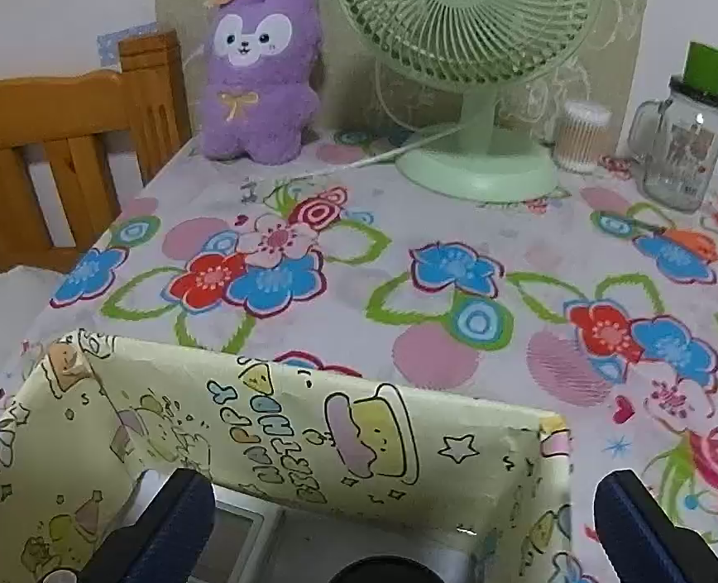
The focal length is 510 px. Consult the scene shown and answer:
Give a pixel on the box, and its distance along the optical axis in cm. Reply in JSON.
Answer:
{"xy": [325, 423], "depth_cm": 17.2}

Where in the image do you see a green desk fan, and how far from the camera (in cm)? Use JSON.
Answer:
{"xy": [466, 10], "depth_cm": 33.1}

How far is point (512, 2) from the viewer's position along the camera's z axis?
319mm

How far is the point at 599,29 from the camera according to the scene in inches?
19.55

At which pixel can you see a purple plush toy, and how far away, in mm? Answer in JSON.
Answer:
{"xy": [259, 68], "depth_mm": 482}

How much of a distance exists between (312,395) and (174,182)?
1.353ft

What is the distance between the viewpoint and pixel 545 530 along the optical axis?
0.407 ft

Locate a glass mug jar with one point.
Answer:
(689, 142)

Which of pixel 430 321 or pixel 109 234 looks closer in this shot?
pixel 430 321

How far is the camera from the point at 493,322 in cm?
32.9

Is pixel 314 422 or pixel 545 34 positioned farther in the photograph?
pixel 545 34

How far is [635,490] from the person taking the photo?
9.2cm

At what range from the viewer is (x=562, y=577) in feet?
0.359

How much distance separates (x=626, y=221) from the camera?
44.5 cm

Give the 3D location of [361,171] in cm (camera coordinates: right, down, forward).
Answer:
(0.1, -12.3, 51.2)

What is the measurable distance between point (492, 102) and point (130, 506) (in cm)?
45.6

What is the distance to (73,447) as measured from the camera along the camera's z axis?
0.180 metres

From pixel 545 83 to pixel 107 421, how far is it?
1.880 feet

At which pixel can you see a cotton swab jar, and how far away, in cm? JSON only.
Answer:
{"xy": [581, 138], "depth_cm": 50.9}

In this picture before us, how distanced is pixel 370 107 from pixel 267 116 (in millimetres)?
149

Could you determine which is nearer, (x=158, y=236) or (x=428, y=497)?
(x=428, y=497)

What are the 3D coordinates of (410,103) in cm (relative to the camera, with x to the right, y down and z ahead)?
(5.9, -22.9, 58.9)
